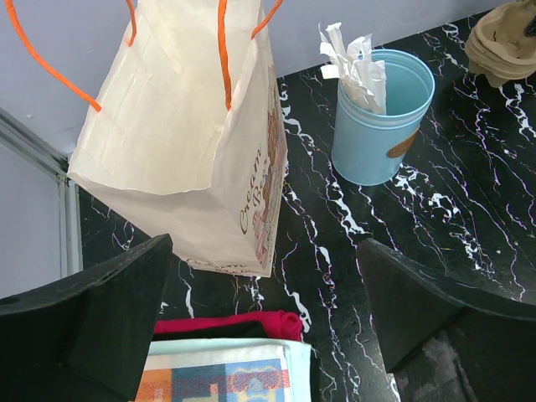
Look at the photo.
[INFO] the brown oval label sideways distance from gripper (centimetres; use signs: + is left): -16.5
[INFO] the bag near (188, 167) along-axis offset from the fingertips (centimetres): 23.8
[INFO] the bag left-right relation to gripper: left
